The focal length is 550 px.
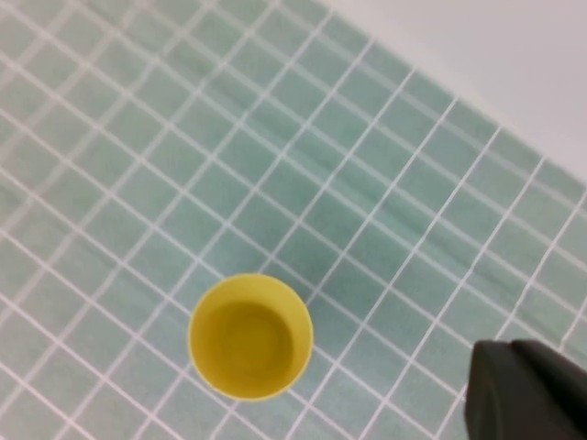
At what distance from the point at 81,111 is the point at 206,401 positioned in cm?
27.7

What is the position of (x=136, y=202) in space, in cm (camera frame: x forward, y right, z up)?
(48.2, -13.0, 2.1)

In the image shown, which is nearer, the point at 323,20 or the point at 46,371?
the point at 46,371

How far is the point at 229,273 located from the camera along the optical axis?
47.1 centimetres

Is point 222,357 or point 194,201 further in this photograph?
point 194,201

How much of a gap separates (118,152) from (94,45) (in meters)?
0.11

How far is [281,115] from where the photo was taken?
1.678ft

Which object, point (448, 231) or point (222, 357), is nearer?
point (222, 357)

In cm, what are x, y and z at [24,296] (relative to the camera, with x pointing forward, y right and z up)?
(45.6, -21.4, -5.8)

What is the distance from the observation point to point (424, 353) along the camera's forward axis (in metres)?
0.47

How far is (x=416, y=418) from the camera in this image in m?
0.45

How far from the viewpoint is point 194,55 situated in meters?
0.52

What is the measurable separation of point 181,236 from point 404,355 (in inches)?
8.41

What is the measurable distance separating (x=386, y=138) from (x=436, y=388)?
223mm

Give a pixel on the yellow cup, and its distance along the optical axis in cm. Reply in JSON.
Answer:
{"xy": [250, 336], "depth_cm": 43.0}

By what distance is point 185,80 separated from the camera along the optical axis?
20.22 inches

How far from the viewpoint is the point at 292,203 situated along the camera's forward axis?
49.0cm

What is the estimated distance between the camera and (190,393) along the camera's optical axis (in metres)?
0.45
